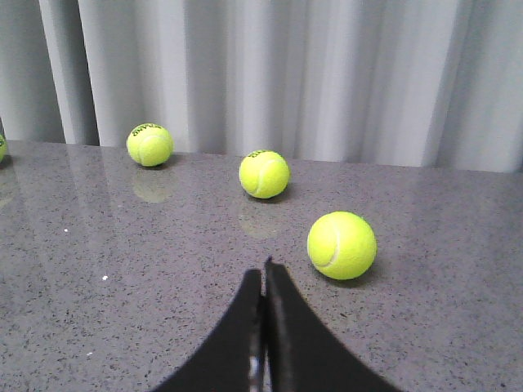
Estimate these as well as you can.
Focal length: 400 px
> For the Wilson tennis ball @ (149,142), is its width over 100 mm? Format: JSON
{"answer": false}
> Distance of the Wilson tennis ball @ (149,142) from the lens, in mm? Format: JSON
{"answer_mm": 603}
